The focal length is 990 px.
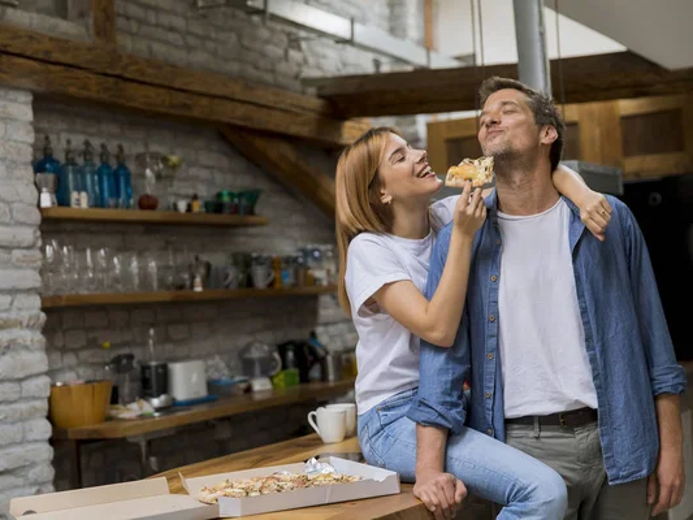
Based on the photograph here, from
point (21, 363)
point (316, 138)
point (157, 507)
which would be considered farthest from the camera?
point (316, 138)

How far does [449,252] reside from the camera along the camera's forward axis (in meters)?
2.42

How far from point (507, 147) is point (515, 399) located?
2.07 feet

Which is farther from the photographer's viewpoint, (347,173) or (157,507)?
(347,173)

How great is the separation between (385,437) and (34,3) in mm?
3898

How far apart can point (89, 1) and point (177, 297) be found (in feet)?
6.01

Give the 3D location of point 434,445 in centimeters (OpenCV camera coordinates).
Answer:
(22, 45, 241)

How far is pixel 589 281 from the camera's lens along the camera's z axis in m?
2.45

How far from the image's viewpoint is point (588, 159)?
7298 mm

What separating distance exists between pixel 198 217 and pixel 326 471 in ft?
13.2

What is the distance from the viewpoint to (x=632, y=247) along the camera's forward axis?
8.31 ft

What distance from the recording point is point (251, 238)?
746 centimetres

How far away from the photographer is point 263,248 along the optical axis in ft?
24.9

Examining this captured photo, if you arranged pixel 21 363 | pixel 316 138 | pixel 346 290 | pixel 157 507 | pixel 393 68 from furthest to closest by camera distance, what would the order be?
pixel 393 68, pixel 316 138, pixel 21 363, pixel 346 290, pixel 157 507

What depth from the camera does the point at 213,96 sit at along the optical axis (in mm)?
6469

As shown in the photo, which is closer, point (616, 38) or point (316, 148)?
point (616, 38)

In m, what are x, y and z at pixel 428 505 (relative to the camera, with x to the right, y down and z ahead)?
(0.19, 0.58, 2.34)

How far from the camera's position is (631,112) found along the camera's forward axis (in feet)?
23.6

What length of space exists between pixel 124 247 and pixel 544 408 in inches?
171

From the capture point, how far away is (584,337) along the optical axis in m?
2.45

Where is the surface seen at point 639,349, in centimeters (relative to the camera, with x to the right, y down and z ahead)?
(73, 22, 246)

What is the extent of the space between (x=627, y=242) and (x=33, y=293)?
3.54 m

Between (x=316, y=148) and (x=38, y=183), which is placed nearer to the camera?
(x=38, y=183)
